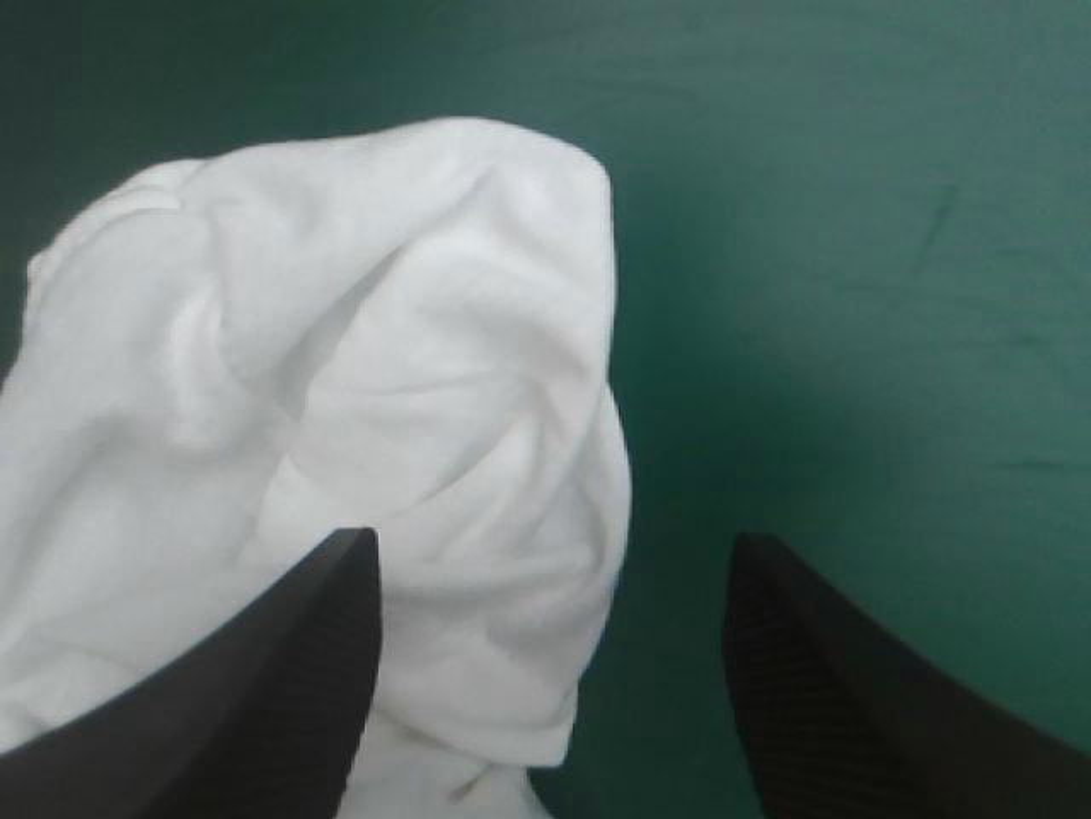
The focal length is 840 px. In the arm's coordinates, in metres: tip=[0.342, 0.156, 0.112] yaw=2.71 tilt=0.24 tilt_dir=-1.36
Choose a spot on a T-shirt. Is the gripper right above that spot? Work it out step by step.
T-shirt: at (392, 393)
Going straight down, the gripper lands at: (561, 561)
Error right in the image ≈ -0.027 m
Error up in the image ≈ 0.026 m
Image right, in the arm's axes = (cos(yaw), sin(yaw)) = (cos(2.71), sin(2.71)) = (-0.908, 0.418)
Image up, in the arm's axes = (-sin(yaw), cos(yaw)) = (-0.418, -0.908)
Move = error right * image right + error up * image up = -0.027 * (-0.908, 0.418) + 0.026 * (-0.418, -0.908) = (0.014, -0.035) m
Target = tip + move = (0.342, 0.156) + (0.014, -0.035) = (0.356, 0.121) m
Distance to move = sqrt(0.014^2 + (-0.035)^2) = 0.038 m
Lined up (within 0.02 m)? 0.038 >= 0.02, so no
